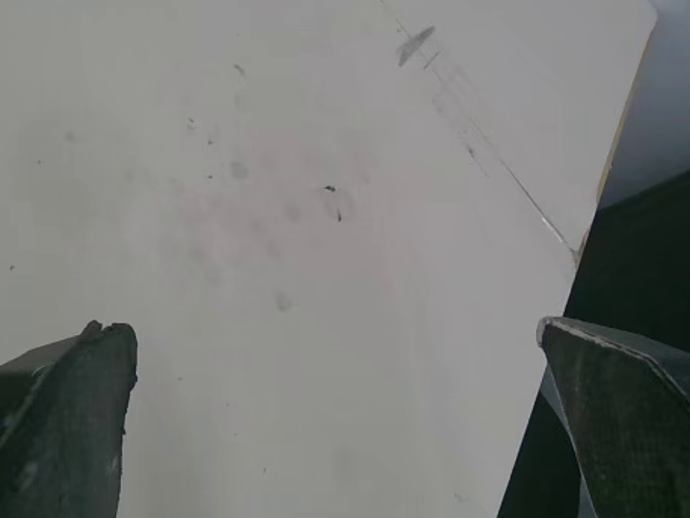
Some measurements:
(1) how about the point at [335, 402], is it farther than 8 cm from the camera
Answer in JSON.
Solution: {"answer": true}
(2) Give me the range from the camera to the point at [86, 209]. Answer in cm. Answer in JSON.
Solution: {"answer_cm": 16.5}
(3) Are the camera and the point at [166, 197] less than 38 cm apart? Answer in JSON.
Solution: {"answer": true}
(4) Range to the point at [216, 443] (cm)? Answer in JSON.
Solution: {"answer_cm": 16.5}
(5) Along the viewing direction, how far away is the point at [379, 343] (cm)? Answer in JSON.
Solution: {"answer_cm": 22.3}
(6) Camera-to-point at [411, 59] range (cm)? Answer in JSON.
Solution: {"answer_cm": 30.3}
